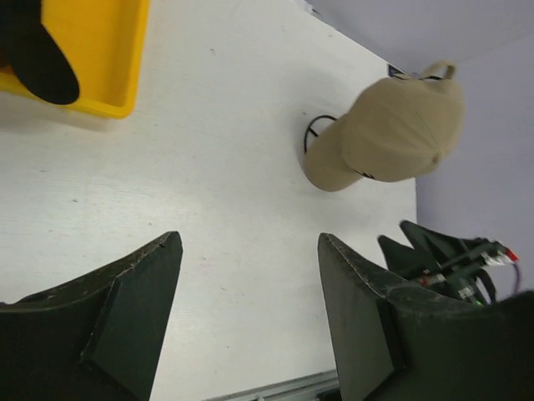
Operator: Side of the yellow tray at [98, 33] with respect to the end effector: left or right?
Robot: Left, that's it.
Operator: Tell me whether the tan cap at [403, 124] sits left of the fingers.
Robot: no
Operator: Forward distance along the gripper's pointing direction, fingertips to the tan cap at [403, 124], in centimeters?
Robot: 29.9 cm from the fingertips.
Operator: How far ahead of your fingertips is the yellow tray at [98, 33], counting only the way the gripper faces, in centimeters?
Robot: It's 36.0 cm.
